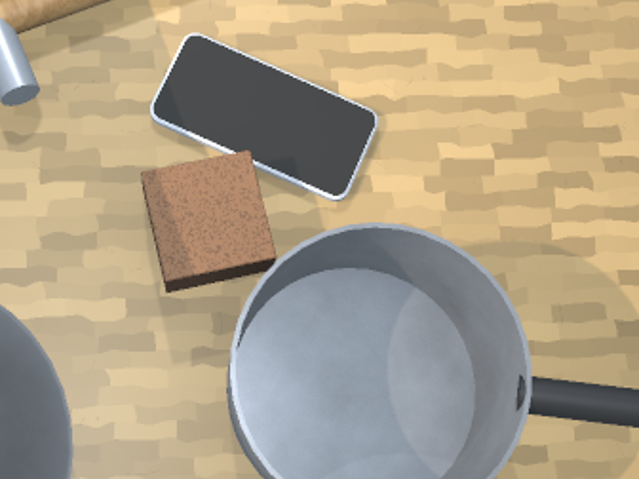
Camera-to-point [255, 407] range? Report lengths in centimetres.
62.9
Give me the range from the camera to point [307, 443]. Report lengths in centimetres.
62.8
Now find how far point [120, 415] is from point [542, 128]. Report lengths in centimetres.
34.9
How far is point [120, 415] from where the picture was taken? Report lengths in centimetres.
62.0
